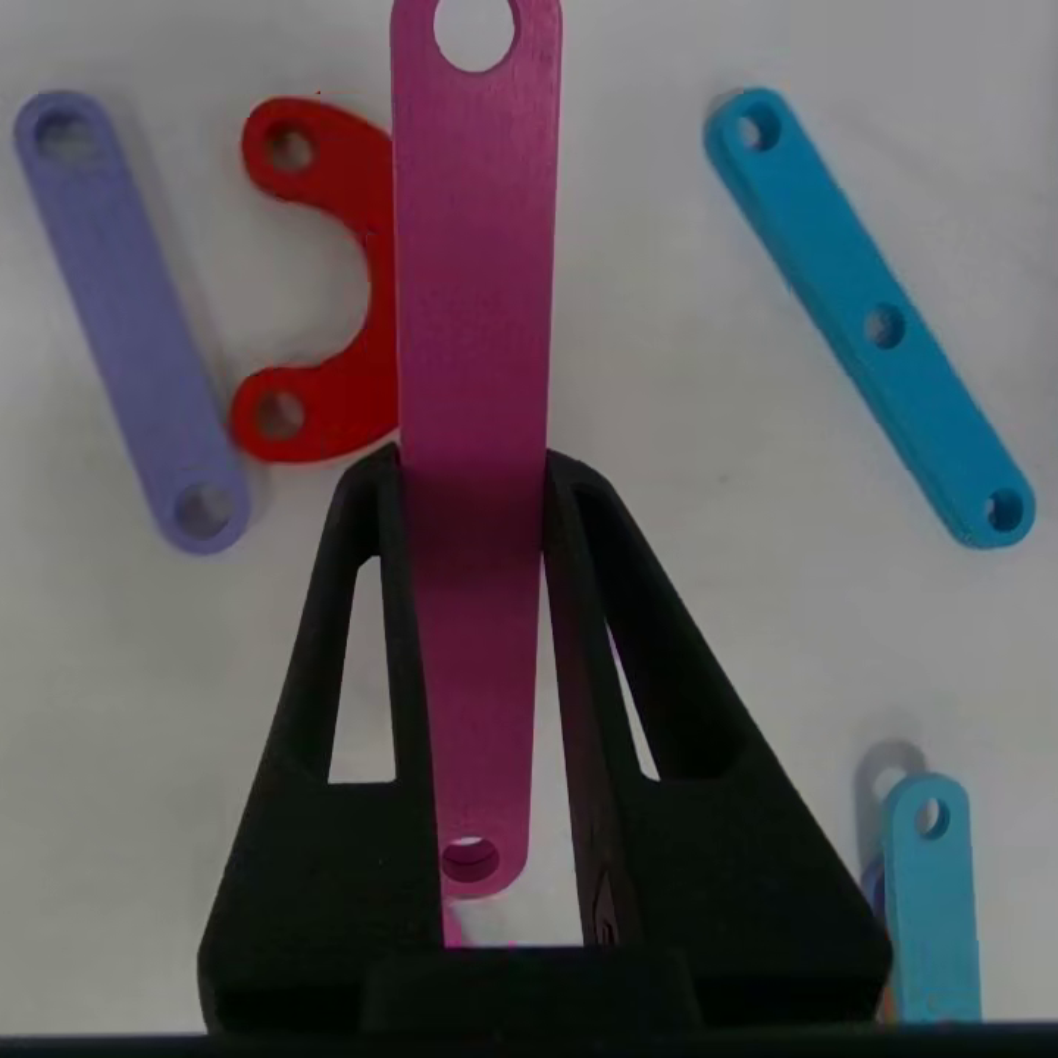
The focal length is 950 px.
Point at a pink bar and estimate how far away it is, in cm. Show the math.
Pixel: (472, 293)
Edge pixels: (398, 463), (545, 463)
Apparent span = 545 - 398 = 147 px
True span ≈ 1.9 cm
Depth = focal length * true span / apparent span = 950 * 1.9 / 147 = 12.3 cm
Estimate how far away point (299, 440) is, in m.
0.184
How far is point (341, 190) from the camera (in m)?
0.185
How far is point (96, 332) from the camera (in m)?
0.176
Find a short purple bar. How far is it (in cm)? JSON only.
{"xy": [130, 316], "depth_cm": 17.6}
